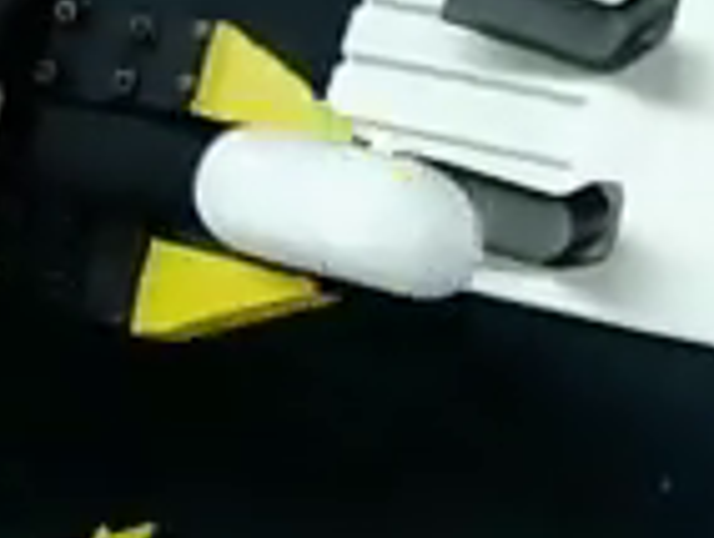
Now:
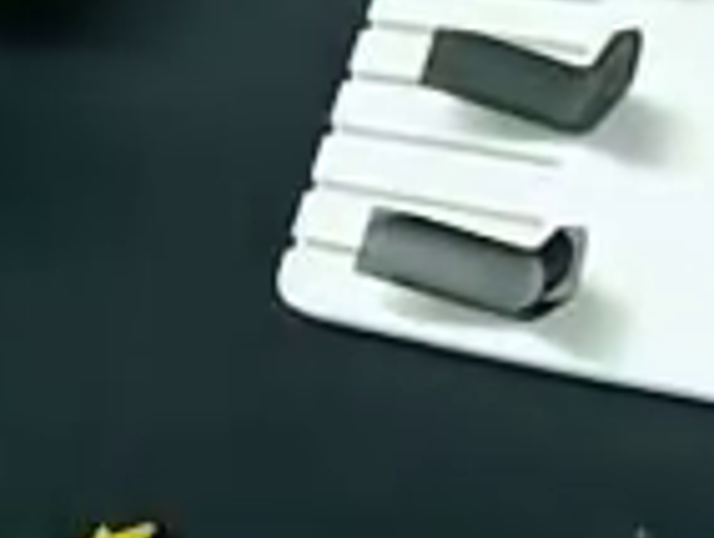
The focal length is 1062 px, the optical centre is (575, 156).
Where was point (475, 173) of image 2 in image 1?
[496, 109]
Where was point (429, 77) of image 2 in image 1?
[450, 9]
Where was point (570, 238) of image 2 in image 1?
[604, 195]
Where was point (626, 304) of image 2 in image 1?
[655, 252]
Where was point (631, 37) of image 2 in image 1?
out of view
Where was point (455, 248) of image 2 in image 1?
[478, 193]
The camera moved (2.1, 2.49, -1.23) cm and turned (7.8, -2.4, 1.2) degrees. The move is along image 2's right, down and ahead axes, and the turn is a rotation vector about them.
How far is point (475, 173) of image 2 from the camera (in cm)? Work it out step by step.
In image 1: (496, 109)
Lens distortion: small
With the camera's turn undone = (496, 109) rotated by (-7.8, 2.4, -1.2) degrees = (541, 255)
Shift in y = 255 − 173 = 82 px
Pixels from centre = 255 − 156 = 99 px
Depth = (focal length × move down − pixels from centre × move ahead) ÷ shift = (1062 × 2.49 − 99 × (-1.23)) ÷ 82 = (2644.38 − (-121.77)) ÷ 82 = 2766.15 ÷ 82 = 33.7 cm
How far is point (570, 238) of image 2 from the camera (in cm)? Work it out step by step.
In image 1: (604, 195)
Lens distortion: small
With the camera's turn undone = (604, 195) rotated by (-7.8, 2.4, -1.2) degrees = (652, 341)
Shift in y = 341 − 238 = 103 px
Pixels from centre = 341 − 156 = 185 px
Depth = (focal length × move down − pixels from centre × move ahead) ÷ shift = (1062 × 2.49 − 185 × (-1.23)) ÷ 103 = (2644.38 − (-227.55)) ÷ 103 = 2871.93 ÷ 103 = 27.9 cm
